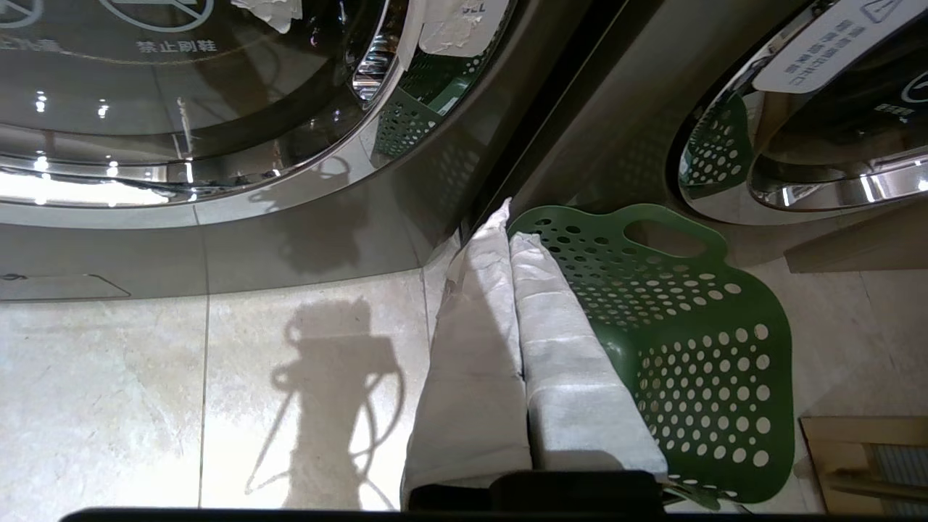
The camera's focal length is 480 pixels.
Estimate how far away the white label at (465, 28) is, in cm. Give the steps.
Physical size ≈ 4.9 cm
Edge pixels: (423, 28), (496, 28)
Size in the image = 496 - 423 = 73 px
Distance = focal length * physical size / size in the image = 480 * 4.9 / 73 = 32.2 cm
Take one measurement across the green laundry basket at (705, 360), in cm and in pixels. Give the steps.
Physical size ≈ 35.7 cm
Edge pixels: (609, 214), (785, 481)
Size in the image = sqrt((785 - 609)^2 + (481 - 214)^2) = 320 px
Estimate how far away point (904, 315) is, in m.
1.047
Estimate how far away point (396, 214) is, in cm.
57.0
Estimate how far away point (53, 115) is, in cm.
32.6
